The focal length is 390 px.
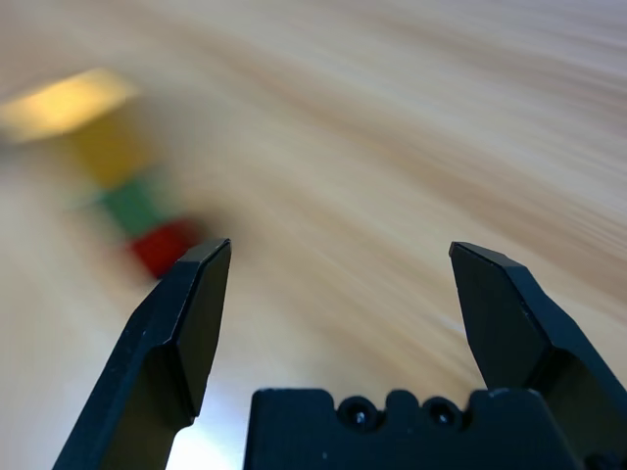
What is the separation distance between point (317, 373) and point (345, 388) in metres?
0.017

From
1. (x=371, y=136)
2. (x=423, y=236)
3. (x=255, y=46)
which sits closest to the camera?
(x=423, y=236)

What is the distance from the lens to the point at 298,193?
0.299m

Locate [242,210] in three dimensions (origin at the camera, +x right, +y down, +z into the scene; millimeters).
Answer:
(-50, -18, 294)

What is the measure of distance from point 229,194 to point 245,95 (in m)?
0.142

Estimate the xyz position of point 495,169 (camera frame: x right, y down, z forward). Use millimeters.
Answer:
(142, -49, 291)

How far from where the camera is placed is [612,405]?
0.221 ft

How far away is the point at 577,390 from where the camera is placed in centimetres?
7.5

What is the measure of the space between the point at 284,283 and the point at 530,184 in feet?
0.628

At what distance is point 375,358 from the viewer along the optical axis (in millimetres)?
212

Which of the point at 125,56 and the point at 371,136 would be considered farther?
the point at 125,56

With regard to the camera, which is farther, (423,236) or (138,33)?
(138,33)

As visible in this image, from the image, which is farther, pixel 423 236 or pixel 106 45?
pixel 106 45

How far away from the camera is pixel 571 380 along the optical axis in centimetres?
7.6

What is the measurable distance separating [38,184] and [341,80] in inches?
11.65

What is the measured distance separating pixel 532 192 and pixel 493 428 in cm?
26.0

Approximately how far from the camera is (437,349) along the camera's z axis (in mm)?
212

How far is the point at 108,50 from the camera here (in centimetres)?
47.3

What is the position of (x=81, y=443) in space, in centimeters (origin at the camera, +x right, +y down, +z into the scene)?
(-3.6, 3.3, 6.0)

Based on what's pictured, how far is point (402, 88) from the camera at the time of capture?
37.0 cm

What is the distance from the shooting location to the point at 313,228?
10.81 inches

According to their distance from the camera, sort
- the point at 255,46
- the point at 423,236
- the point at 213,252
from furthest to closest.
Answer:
the point at 255,46 > the point at 423,236 > the point at 213,252

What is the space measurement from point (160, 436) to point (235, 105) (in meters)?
0.352
